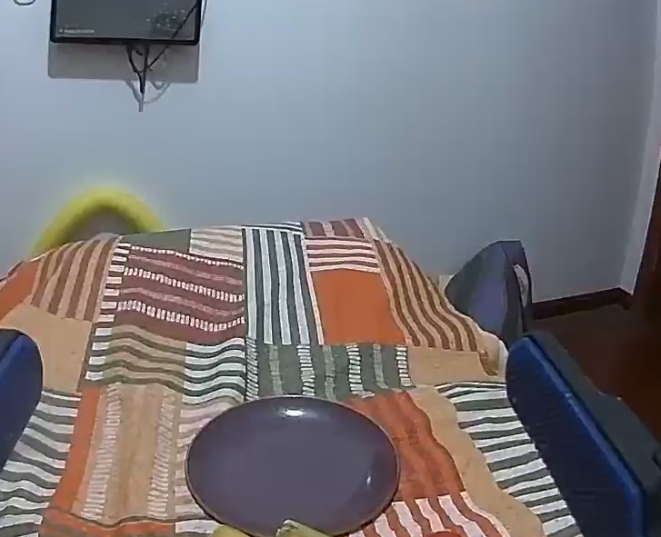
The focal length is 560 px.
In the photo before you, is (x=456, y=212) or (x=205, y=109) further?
(x=456, y=212)

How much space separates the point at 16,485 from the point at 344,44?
1.412 m

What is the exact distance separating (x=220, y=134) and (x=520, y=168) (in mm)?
1052

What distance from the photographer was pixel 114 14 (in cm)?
120.2

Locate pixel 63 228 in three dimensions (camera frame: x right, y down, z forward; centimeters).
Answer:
(-72.7, -9.2, 140.5)

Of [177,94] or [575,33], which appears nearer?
[177,94]

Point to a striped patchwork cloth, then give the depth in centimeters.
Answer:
(184, 316), 71.0 centimeters

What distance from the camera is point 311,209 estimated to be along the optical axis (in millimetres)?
1662

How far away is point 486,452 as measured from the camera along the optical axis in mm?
536

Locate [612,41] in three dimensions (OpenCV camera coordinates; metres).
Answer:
(1.114, -0.820, 1.835)

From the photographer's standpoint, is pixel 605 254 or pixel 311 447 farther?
pixel 605 254

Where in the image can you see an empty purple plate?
(293, 462)

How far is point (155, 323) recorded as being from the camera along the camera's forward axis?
67.6 cm

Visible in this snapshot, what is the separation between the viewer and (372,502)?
456mm

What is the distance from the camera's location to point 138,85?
1.362m

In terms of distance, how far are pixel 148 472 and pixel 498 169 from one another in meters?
1.646

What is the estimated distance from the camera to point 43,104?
1292 mm

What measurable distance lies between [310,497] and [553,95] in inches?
69.41

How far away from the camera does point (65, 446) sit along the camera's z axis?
490mm
